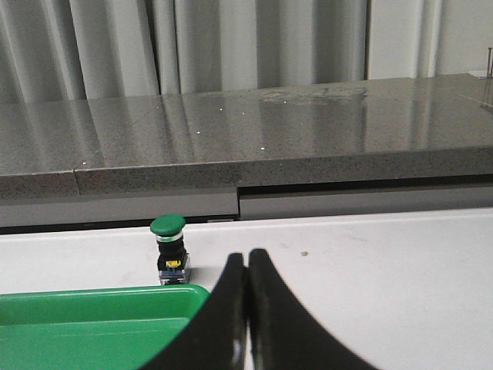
forward distance from the gripper tips along the gripper's pointing direction to the green button: 26.7 centimetres.
side shift to align with the green button: Left: 8.9 centimetres.
